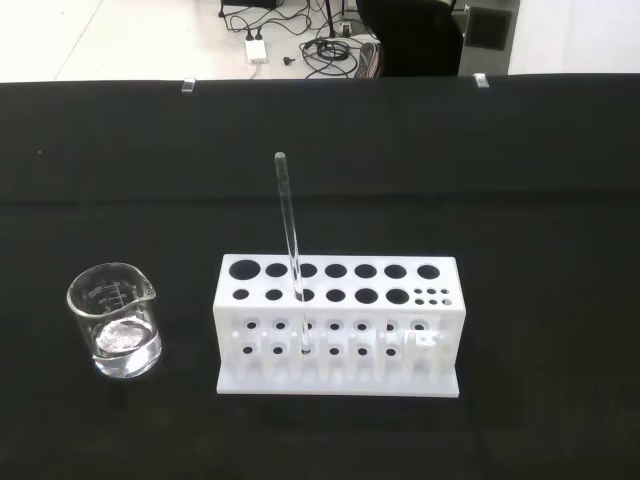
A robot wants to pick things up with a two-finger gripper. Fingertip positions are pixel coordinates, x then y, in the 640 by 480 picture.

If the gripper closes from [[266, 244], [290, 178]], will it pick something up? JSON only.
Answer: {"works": true}

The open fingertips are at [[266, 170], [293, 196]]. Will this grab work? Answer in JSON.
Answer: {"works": false, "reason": "off_balance"}

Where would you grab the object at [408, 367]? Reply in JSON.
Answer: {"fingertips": [[269, 180], [300, 180]]}

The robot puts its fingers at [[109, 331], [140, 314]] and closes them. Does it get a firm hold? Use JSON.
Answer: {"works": false, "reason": "too_narrow"}

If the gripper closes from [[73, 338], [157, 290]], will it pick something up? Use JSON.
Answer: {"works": true}

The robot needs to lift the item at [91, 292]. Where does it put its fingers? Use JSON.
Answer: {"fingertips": [[64, 326], [163, 292]]}

